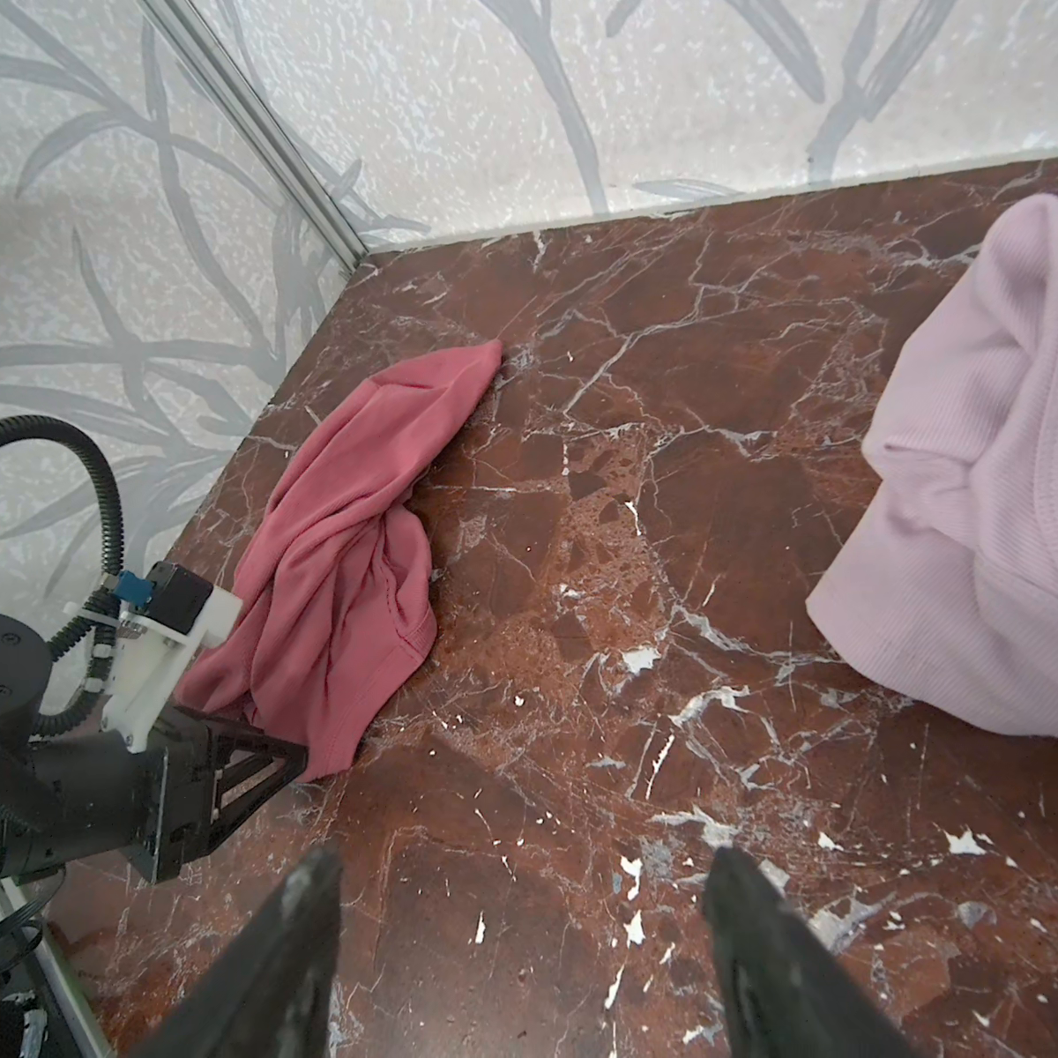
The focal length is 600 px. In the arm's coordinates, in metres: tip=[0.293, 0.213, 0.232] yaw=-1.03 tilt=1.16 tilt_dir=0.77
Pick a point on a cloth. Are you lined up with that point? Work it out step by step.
Cloth: pixel (334, 633)
Spot straight below the gripper: (751, 949)
Offset right in the picture ~ -0.242 m
Offset up in the picture ~ 0.185 m
Picture right, in the arm's axes = (cos(yaw), sin(yaw)) = (cos(-1.03), sin(-1.03)) = (0.515, -0.857)
Picture up, in the arm's axes = (-sin(yaw), cos(yaw)) = (0.857, 0.515)
Move = offset right * picture right + offset up * picture up = -0.242 * (0.515, -0.857) + 0.185 * (0.857, 0.515) = (0.034, 0.303) m
Target = tip + move = (0.293, 0.213) + (0.034, 0.303) = (0.327, 0.516) m
Distance to move = sqrt(0.034**2 + 0.303**2) = 0.305 m
Lined up (within 0.02 m)? 0.305 >= 0.02, so no
